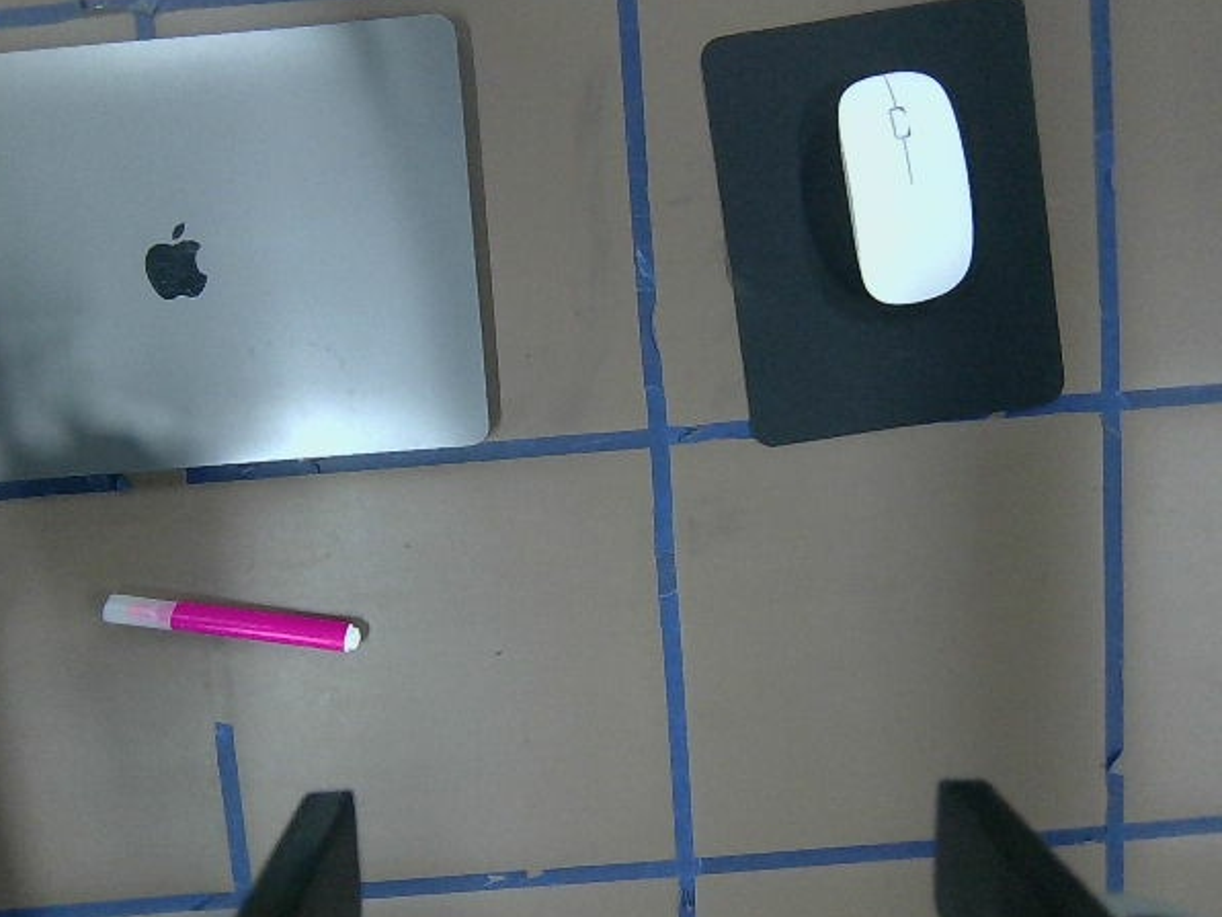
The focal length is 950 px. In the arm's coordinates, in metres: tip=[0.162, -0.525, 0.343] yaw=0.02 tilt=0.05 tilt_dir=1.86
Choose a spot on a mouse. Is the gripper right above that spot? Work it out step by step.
Mouse: at (901, 136)
Going straight down, the gripper lands at: (604, 540)
Gap right in the picture ≈ 0.148 m
Gap up in the picture ≈ 0.200 m
Picture right, in the arm's axes = (cos(yaw), sin(yaw)) = (cos(0.02), sin(0.02)) = (1.000, 0.020)
Picture up, in the arm's axes = (-sin(yaw), cos(yaw)) = (-0.020, 1.000)
Move = gap right × picture right + gap up × picture up = 0.148 × (1.000, 0.020) + 0.200 × (-0.020, 1.000) = (0.144, 0.203) m
New position = tip + move = (0.162, -0.525) + (0.144, 0.203) = (0.306, -0.322) m
Length of the move = √(0.144² + 0.203²) = 0.249 m
Lined up (within 0.02 m)? 0.249 ≥ 0.02, so no
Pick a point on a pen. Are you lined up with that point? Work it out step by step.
Pen: at (167, 616)
Going straight down, the gripper lands at: (604, 540)
Gap right in the picture ≈ -0.234 m
Gap up in the picture ≈ -0.036 m
Picture right, in the arm's axes = (cos(yaw), sin(yaw)) = (cos(0.02), sin(0.02)) = (1.000, 0.020)
Picture up, in the arm's axes = (-sin(yaw), cos(yaw)) = (-0.020, 1.000)
Move = gap right × picture right + gap up × picture up = -0.234 × (1.000, 0.020) + (-0.036) × (-0.020, 1.000) = (-0.233, -0.041) m
New position = tip + move = (0.162, -0.525) + (-0.233, -0.041) = (-0.071, -0.566) m
Length of the move = √((-0.233)² + (-0.041)²) = 0.237 m
Lined up (within 0.02 m)? 0.237 ≥ 0.02, so no
